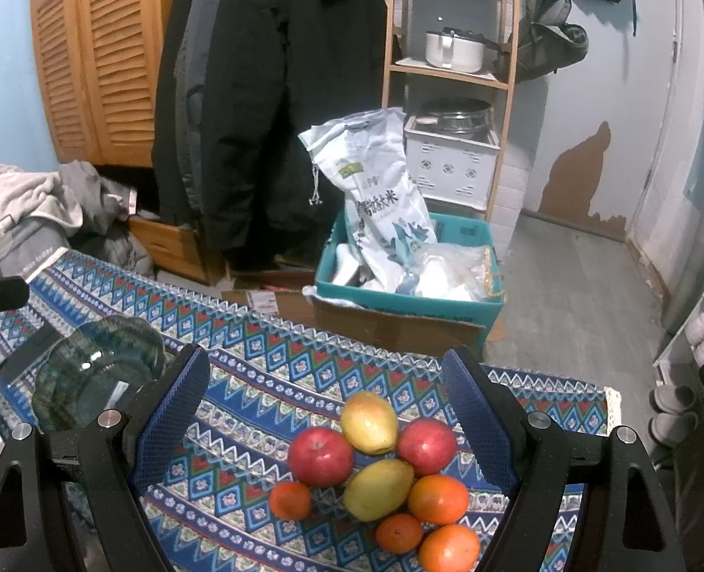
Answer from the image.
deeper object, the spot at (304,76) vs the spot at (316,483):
The spot at (304,76).
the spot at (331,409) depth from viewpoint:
0.423 meters.
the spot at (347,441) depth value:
0.348 meters.
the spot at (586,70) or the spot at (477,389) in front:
The spot at (477,389).
